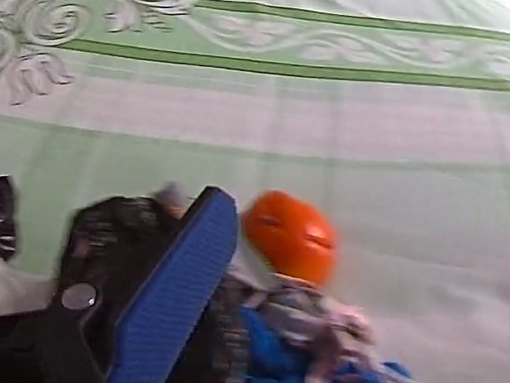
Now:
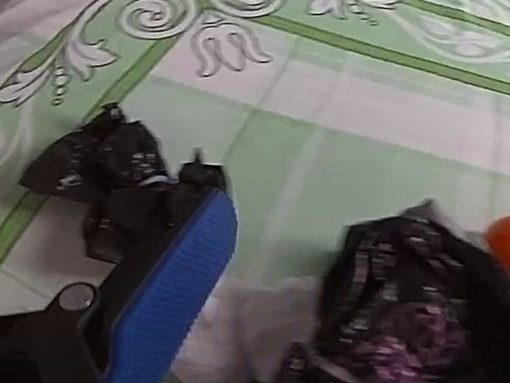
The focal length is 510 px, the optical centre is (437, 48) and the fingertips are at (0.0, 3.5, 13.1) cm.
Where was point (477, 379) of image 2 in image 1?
[191, 348]
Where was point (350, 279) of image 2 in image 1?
[71, 257]
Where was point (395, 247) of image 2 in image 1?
[114, 226]
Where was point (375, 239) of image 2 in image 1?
[95, 220]
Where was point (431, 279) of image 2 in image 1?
[144, 254]
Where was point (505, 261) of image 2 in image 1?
[254, 237]
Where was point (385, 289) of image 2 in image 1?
[99, 264]
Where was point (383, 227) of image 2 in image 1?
[103, 209]
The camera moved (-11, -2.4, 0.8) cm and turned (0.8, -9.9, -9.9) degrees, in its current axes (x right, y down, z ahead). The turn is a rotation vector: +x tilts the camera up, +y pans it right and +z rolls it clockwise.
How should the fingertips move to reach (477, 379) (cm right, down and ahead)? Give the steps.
Match in image 1: (191, 348)
Lens distortion: too large to triangulate
Depth ≈ 16.8 cm
Right of the camera ≈ 1.5 cm
Down from the camera ≈ 12.9 cm
From the fingertips = (right, down, depth) - fingertips = (1.5, 12.9, 16.8) - (0.0, 3.5, 13.1) = (1.5, 9.4, 3.7) cm
Would the fingertips close on that exact spot? no
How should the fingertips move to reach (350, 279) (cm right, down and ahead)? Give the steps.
Match in image 1: (71, 257)
Lens distortion: too large to triangulate
Depth ≈ 18.7 cm
Right of the camera ≈ -3.5 cm
Down from the camera ≈ 9.2 cm
From the fingertips = (right, down, depth) - fingertips = (-3.5, 9.2, 18.7) - (0.0, 3.5, 13.1) = (-3.5, 5.7, 5.6) cm
Would the fingertips close on that exact spot? no
